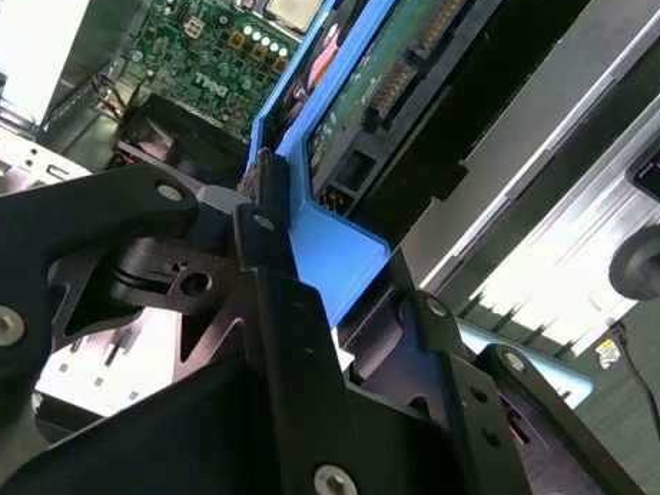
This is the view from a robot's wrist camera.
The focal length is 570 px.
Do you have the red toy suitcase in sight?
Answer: no
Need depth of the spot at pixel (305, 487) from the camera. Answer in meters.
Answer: about 0.063 meters
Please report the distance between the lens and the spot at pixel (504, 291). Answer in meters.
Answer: about 0.559 meters
